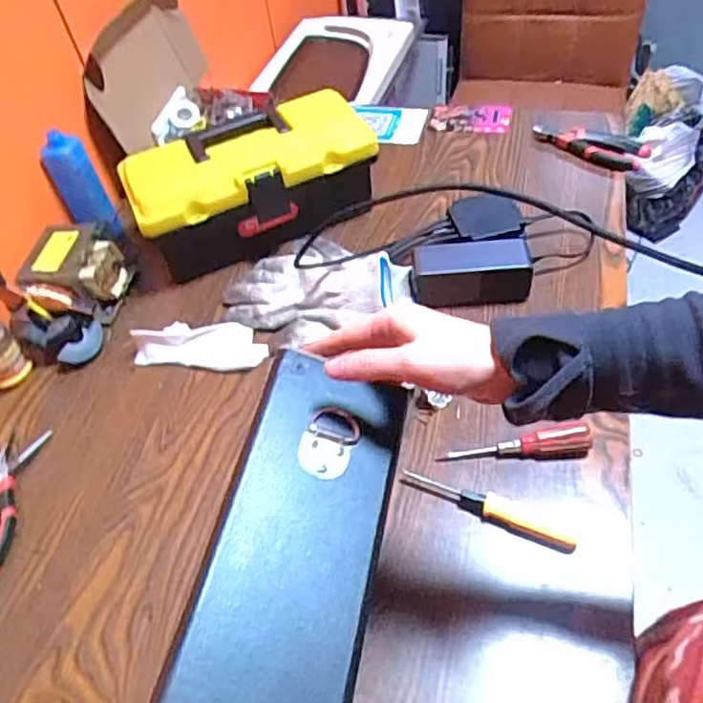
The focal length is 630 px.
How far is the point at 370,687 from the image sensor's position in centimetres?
47.6

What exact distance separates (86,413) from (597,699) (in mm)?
539

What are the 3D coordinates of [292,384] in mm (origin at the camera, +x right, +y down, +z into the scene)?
(-37, 21, 399)

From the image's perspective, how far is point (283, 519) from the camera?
1.144ft

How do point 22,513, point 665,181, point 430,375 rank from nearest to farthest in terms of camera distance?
point 430,375 < point 22,513 < point 665,181

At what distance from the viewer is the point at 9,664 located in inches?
20.04

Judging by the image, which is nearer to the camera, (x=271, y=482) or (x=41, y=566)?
(x=271, y=482)

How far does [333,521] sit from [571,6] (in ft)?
4.364

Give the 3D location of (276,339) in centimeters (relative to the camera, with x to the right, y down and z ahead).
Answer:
(-8.2, -1.3, 69.6)

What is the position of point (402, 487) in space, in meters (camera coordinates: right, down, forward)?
(0.046, 0.124, 0.575)

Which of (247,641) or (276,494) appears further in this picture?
(276,494)

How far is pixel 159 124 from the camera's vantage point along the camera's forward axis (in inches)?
35.46

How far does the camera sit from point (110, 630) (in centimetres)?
51.7

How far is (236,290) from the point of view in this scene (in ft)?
2.401

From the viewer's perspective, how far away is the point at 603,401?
0.360 metres

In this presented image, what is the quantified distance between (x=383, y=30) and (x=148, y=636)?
3.734ft

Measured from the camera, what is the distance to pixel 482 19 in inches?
52.80

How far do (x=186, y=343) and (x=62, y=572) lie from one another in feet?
0.852

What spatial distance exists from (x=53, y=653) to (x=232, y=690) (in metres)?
0.293

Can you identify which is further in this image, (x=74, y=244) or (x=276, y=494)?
(x=74, y=244)

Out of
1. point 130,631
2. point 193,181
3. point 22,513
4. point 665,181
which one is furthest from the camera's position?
point 665,181

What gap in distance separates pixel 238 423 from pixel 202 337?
0.116 m

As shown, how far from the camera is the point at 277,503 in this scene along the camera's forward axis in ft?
1.155
